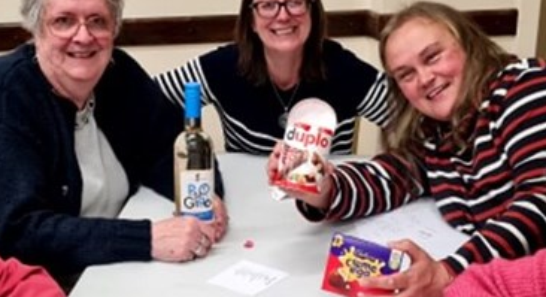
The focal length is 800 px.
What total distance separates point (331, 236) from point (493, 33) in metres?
1.96

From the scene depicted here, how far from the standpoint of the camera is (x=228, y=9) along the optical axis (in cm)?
330

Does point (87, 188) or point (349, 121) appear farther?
point (349, 121)

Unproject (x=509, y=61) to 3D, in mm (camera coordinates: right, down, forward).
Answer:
(509, -185, 1761)

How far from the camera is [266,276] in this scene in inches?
61.5

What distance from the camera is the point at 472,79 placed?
5.65 feet

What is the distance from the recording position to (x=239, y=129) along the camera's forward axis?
8.06ft

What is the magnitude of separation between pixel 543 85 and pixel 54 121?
3.42 ft

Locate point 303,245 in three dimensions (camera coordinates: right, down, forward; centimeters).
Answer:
(7, 21, 172)

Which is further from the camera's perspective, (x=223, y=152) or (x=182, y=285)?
(x=223, y=152)

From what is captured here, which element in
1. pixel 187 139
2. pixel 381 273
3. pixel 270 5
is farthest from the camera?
pixel 270 5

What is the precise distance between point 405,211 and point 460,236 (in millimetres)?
182

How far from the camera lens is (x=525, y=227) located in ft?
5.00

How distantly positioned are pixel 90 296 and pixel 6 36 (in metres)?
1.97

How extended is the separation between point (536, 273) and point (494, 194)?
1.32 ft

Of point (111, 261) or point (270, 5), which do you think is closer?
point (111, 261)

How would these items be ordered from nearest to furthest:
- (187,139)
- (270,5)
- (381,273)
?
(381,273) → (187,139) → (270,5)

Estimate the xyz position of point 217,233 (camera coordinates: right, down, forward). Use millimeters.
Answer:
(-123, 186, 1740)

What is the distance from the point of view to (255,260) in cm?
164

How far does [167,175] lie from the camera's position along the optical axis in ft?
6.78

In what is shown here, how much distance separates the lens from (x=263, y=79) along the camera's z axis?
2.44 metres

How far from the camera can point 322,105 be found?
168 cm

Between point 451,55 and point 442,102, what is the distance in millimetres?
100
